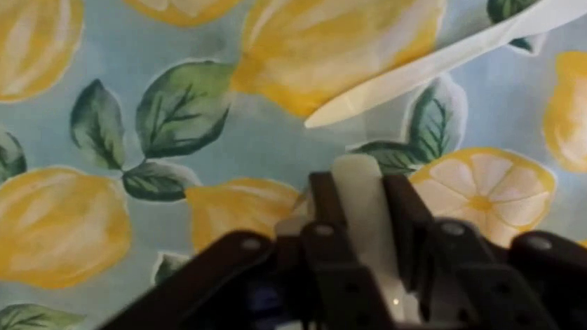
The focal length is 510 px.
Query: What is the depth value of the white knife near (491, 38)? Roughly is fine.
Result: It's roughly 21 centimetres from the lens.
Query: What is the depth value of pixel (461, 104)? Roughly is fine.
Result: It's roughly 23 centimetres from the lens.
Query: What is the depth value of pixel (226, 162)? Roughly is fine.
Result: It's roughly 24 centimetres from the lens.
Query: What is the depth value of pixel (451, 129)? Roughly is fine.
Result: It's roughly 24 centimetres from the lens.
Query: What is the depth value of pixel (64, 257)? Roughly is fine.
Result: It's roughly 26 centimetres from the lens.
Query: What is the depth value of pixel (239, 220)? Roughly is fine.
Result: It's roughly 26 centimetres from the lens.
